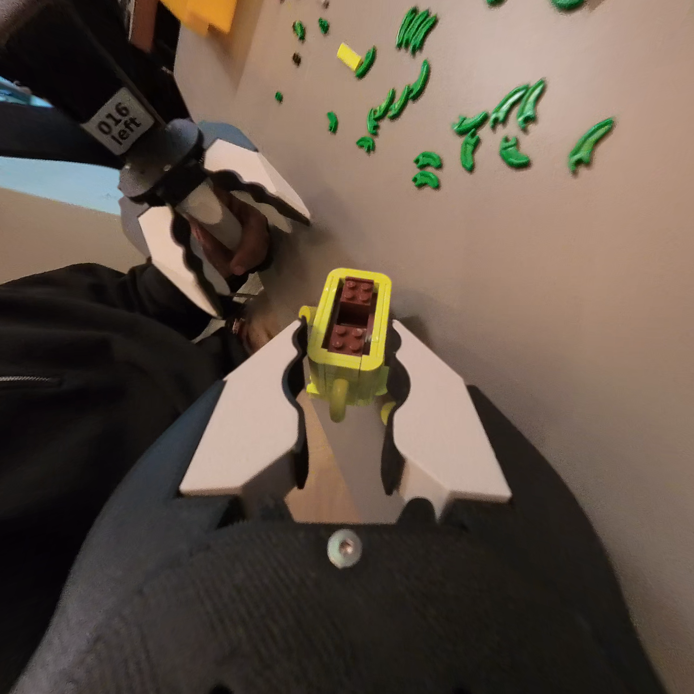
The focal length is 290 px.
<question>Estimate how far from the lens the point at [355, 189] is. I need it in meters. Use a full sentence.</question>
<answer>As far as I can tell, the point at [355, 189] is 0.214 meters from the camera.</answer>
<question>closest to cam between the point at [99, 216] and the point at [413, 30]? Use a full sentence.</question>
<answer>Comparing how far the point at [99, 216] and the point at [413, 30] are from the camera, the nearer is the point at [413, 30].</answer>
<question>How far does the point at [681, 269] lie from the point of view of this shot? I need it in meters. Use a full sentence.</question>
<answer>The image puts the point at [681, 269] at a depth of 0.100 meters.</answer>
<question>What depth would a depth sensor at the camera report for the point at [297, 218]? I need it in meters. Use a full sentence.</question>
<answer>The distance between the lens and the point at [297, 218] is 0.177 meters.</answer>
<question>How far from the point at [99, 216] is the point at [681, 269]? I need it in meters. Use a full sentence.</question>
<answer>A straight line from the point at [681, 269] to the point at [99, 216] would be 3.804 meters long.</answer>
